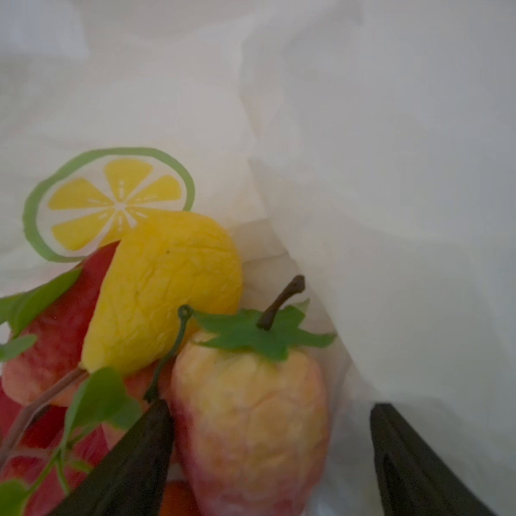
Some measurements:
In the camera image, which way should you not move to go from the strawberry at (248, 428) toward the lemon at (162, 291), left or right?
right
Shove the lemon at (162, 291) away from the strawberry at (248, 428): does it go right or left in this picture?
left
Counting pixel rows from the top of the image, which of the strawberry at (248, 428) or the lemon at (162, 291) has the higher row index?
the strawberry
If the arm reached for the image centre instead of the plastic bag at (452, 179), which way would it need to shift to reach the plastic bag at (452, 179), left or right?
right
